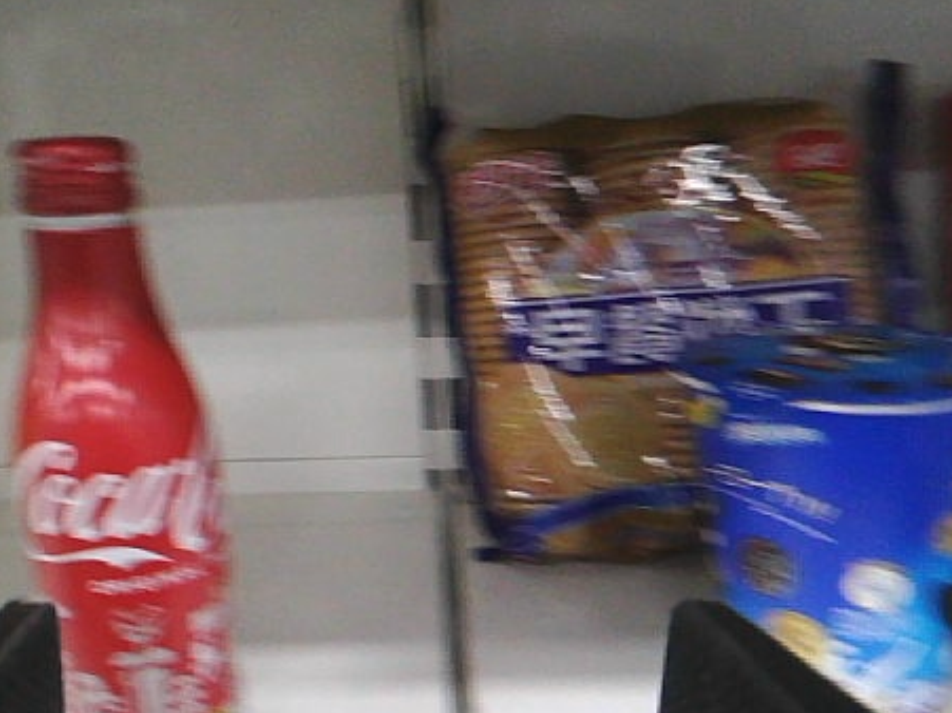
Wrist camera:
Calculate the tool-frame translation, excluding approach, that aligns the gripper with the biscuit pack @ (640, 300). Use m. You'd move 0.114 m right and 0.037 m down.
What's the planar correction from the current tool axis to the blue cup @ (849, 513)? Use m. Shift 0.135 m right and 0.058 m down.
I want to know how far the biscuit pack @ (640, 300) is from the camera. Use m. That's 0.424 m.
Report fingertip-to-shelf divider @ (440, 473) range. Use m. It measures 0.430 m.
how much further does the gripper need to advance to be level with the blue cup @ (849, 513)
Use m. 0.158 m.
